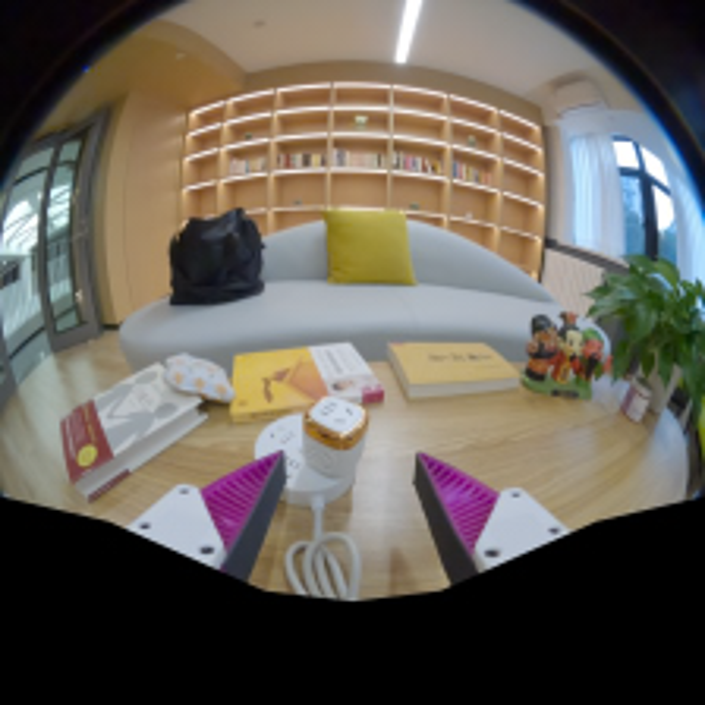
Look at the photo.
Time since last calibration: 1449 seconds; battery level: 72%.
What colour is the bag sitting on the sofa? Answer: The bag on the sofa is black.
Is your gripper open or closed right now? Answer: Your gripper is open.
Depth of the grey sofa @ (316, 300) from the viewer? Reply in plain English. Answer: The distance between the lens and the grey sofa @ (316, 300) is 945 mm.
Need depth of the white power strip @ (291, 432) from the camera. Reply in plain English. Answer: The camera is separated from the white power strip @ (291, 432) by 264 mm.
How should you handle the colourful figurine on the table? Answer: Grip gently and keep it upright.
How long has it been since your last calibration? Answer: It has been 1449 seconds since your last calibration.
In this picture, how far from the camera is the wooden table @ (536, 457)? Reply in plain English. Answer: In camera coordinates, the wooden table @ (536, 457) has a depth of 258 mm.
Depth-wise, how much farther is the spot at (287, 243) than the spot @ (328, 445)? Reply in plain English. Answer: The front-to-back separation from the spot @ (328, 445) back to the spot at (287, 243) is 1004 mm.
